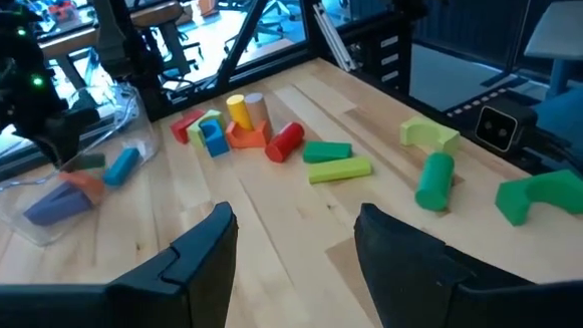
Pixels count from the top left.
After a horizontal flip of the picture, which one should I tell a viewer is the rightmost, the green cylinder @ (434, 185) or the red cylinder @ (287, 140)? The red cylinder
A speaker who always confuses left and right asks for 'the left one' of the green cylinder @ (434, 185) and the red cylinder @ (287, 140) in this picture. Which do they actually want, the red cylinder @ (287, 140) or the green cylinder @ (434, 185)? The green cylinder
